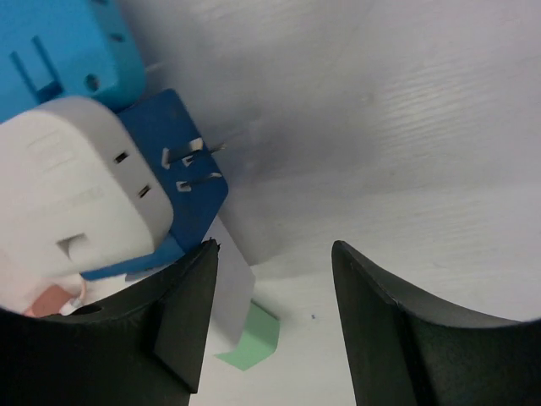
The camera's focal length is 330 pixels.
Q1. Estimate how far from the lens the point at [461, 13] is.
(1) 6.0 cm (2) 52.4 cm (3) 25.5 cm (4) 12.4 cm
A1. (4) 12.4 cm

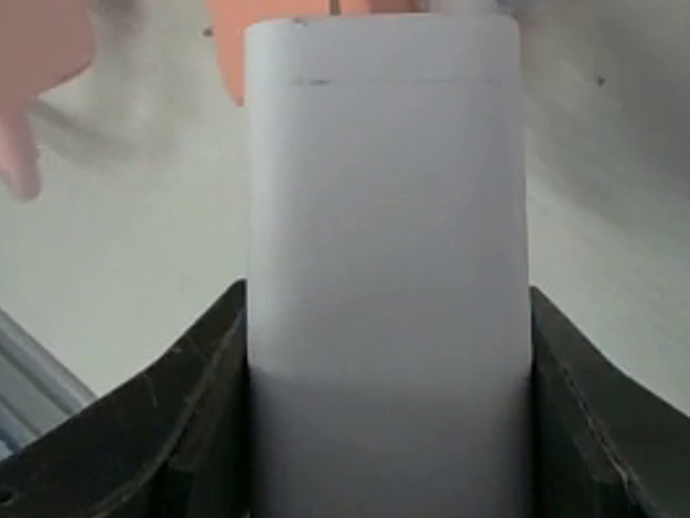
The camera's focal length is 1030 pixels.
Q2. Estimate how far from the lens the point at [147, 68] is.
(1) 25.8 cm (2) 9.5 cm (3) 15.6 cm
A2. (1) 25.8 cm

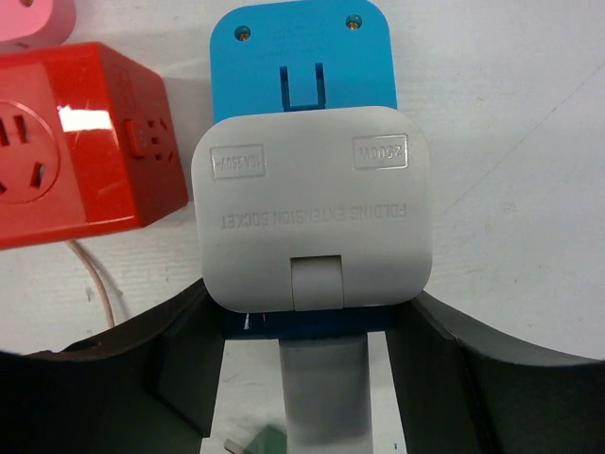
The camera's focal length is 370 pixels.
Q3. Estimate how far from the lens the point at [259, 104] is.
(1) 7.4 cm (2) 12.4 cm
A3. (2) 12.4 cm

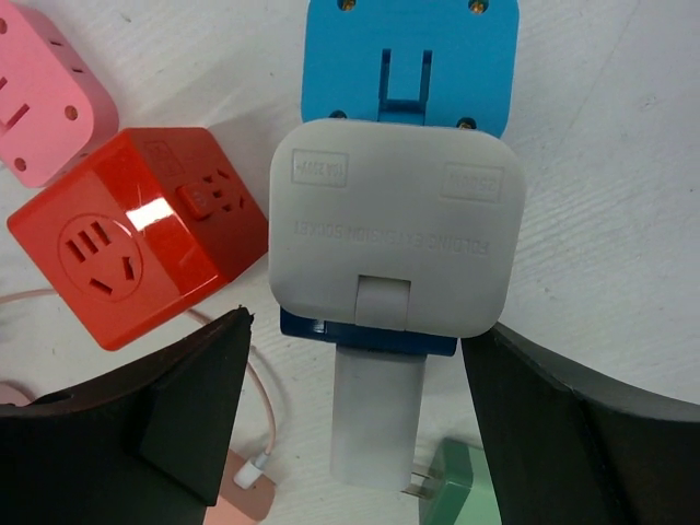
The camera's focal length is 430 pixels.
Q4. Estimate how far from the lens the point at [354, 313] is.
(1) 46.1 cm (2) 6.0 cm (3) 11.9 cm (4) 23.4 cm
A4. (3) 11.9 cm

